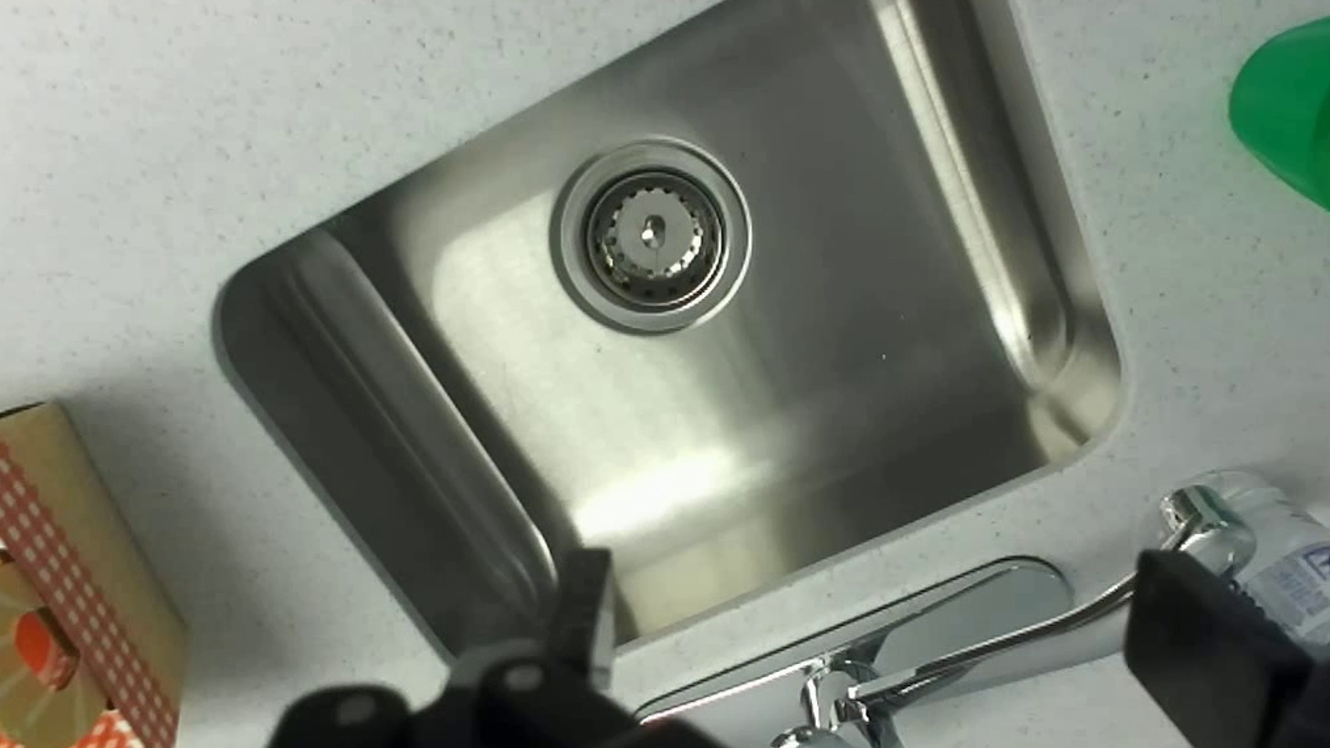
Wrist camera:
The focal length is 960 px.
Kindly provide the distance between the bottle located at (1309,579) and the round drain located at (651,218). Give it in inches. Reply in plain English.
15.4 in
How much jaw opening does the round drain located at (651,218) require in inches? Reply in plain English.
Something like 4.7 in.
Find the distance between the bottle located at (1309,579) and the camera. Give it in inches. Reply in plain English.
Close to 16.2 in.
